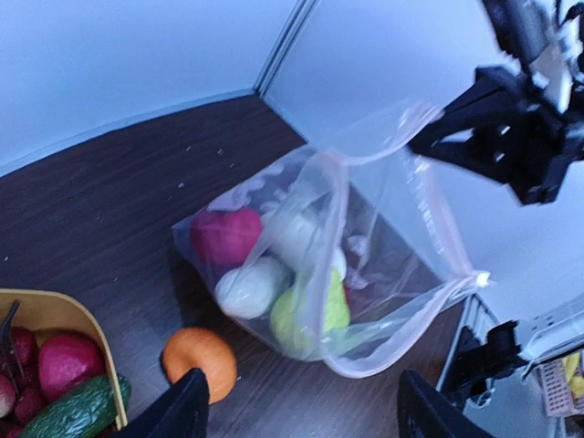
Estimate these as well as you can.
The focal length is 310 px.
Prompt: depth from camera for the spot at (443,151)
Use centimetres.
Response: 19

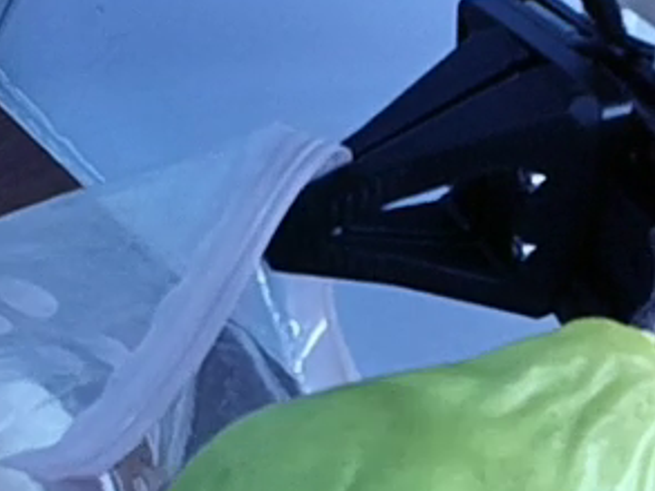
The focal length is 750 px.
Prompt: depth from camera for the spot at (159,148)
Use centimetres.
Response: 68

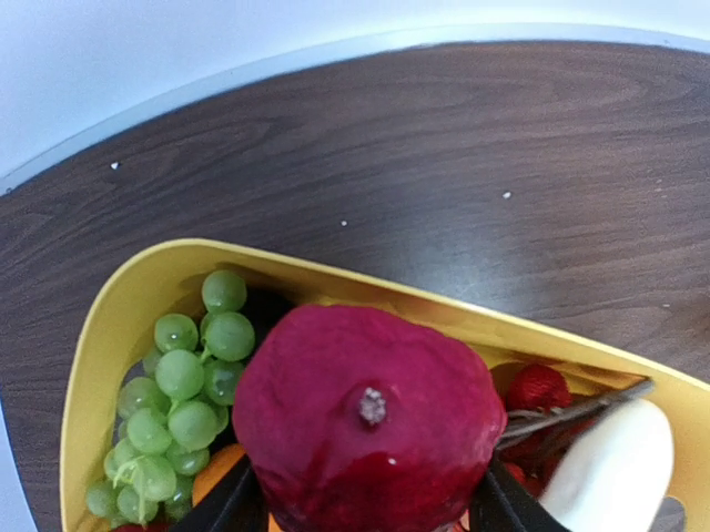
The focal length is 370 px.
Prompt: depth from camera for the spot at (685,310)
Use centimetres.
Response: 22

